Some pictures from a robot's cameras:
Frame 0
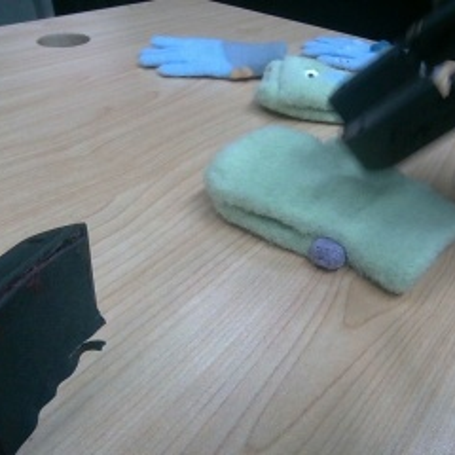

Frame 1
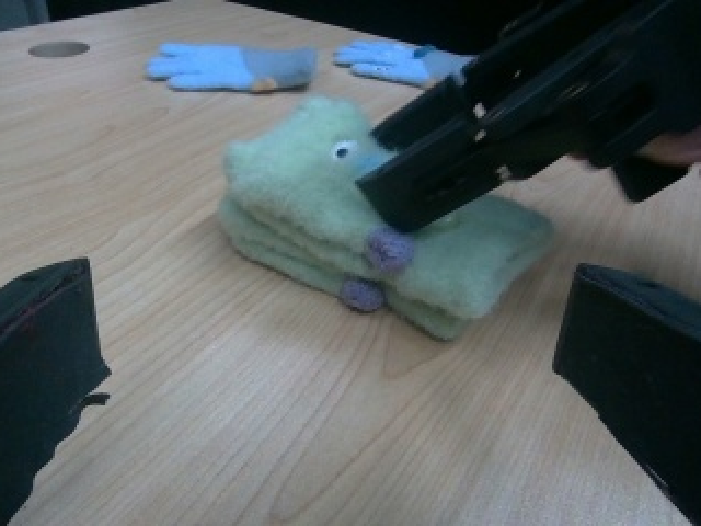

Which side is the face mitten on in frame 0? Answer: right
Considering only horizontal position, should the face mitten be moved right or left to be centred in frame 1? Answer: right
